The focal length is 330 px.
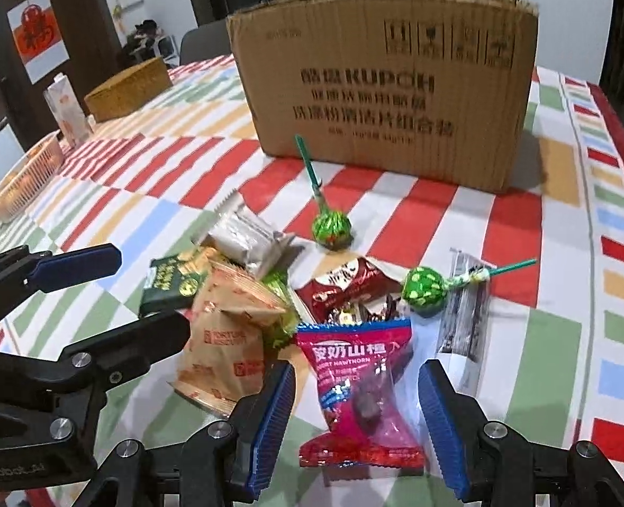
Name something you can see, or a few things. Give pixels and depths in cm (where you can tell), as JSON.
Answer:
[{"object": "basket", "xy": [26, 174]}, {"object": "carton", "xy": [67, 111]}, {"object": "dark red wrapper", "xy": [346, 286], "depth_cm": 17.7}, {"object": "small woven box", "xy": [129, 87], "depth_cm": 60.6}, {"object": "clear sachet", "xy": [463, 323]}, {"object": "pink hawthorn candy packet", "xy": [362, 381], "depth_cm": 13.2}]

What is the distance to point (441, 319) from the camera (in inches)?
6.74

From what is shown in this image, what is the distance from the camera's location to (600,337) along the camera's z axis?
0.436 ft

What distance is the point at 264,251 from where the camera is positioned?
20.5 centimetres

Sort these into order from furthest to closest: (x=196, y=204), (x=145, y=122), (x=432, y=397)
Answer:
(x=145, y=122) > (x=196, y=204) > (x=432, y=397)

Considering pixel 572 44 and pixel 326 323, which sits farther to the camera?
pixel 572 44

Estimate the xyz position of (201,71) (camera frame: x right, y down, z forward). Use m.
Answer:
(-0.304, -0.479, 0.730)

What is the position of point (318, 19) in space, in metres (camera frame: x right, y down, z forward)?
(-0.002, -0.160, 0.182)

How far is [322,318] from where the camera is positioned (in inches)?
6.91

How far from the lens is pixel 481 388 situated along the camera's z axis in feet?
0.46

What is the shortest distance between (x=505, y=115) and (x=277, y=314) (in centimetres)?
18.5

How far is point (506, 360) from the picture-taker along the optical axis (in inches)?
5.70

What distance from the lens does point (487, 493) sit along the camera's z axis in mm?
54

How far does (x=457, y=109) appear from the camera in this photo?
0.19m

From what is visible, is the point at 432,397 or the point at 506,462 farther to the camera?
the point at 432,397

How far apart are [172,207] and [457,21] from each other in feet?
0.94

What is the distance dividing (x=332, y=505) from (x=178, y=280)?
0.572 ft

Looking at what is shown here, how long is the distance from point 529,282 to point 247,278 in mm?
171
